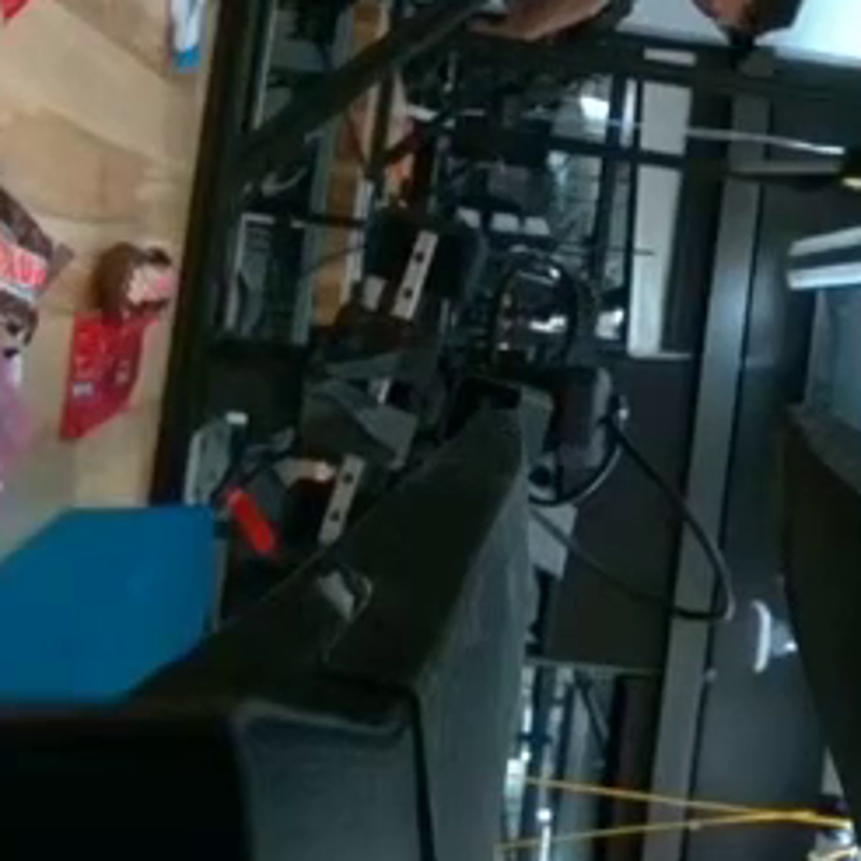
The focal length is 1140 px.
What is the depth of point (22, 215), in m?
0.42
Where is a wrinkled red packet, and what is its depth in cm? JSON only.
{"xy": [106, 341], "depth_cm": 57.5}
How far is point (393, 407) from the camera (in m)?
0.57
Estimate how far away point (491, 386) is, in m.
0.64
